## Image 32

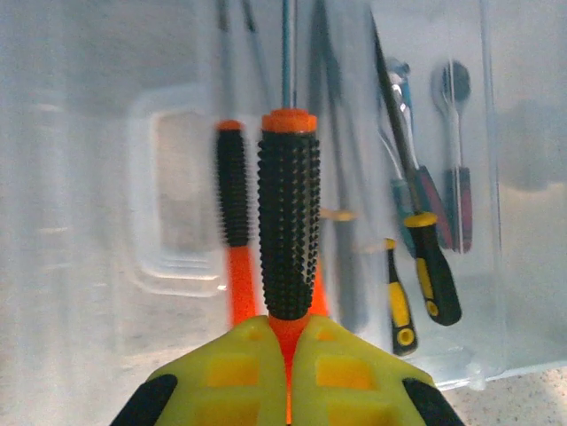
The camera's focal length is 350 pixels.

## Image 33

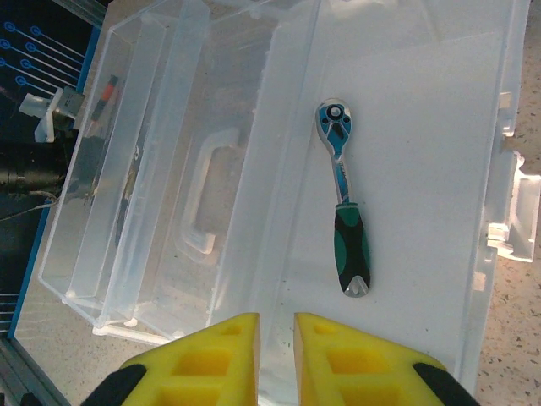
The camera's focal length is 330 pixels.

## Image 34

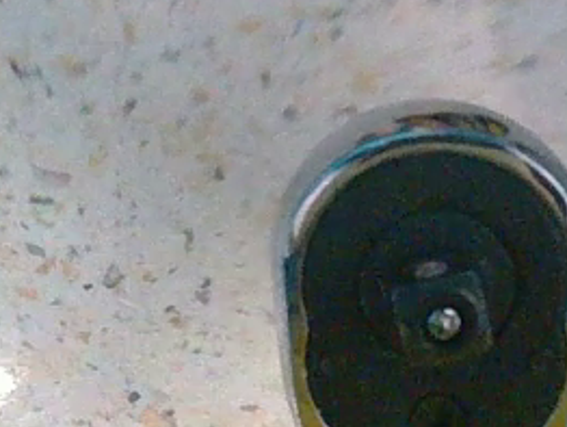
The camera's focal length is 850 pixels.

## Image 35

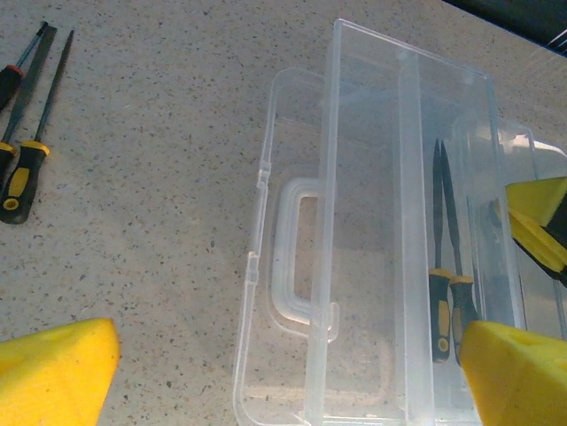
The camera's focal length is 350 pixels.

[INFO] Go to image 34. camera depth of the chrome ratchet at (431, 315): 2.8 inches.
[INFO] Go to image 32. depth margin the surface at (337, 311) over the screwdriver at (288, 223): 3.7 inches.
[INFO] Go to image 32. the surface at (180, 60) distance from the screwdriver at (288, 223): 8.0 inches.
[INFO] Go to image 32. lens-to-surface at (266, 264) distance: 3.1 inches.
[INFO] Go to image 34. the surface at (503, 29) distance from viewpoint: 4.9 inches.
